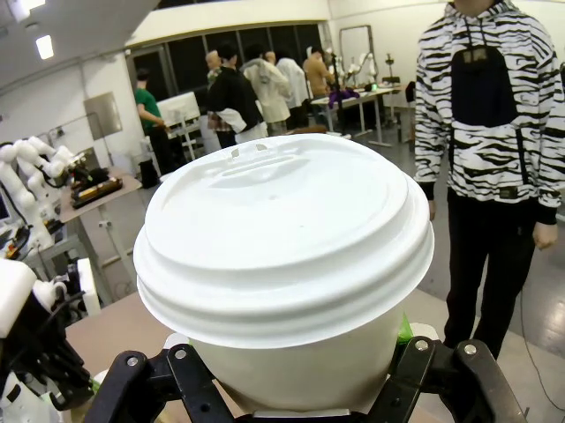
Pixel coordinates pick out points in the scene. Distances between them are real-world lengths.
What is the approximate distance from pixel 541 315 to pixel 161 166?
465.9 cm

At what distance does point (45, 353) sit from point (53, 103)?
6499 millimetres

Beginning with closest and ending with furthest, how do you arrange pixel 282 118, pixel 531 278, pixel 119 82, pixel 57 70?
pixel 531 278 → pixel 282 118 → pixel 57 70 → pixel 119 82

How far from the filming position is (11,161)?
153.3 centimetres

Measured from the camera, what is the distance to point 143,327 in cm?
75.7

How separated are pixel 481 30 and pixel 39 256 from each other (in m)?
2.46

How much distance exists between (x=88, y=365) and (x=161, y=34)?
6520 mm

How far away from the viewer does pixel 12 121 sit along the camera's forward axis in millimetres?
4252

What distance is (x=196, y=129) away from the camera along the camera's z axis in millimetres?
5302

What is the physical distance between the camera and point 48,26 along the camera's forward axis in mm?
2513

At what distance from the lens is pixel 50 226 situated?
6.633ft

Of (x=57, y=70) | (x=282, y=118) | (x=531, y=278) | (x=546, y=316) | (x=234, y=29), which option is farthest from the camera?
(x=234, y=29)

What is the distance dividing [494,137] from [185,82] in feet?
21.48

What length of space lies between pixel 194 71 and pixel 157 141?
9.133 feet

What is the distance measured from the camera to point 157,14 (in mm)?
5169

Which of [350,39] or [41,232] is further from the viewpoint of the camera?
[350,39]

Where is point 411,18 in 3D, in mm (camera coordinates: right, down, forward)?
(2249, -3499, 4523)

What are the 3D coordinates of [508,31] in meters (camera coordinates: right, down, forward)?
(0.584, -0.484, 0.575)

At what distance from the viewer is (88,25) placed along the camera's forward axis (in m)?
3.13

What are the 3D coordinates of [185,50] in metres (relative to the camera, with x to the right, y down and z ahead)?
(-2.035, -3.519, 5.903)

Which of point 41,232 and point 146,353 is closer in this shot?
point 146,353

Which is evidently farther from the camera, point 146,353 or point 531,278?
point 531,278

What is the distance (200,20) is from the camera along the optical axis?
569.2cm
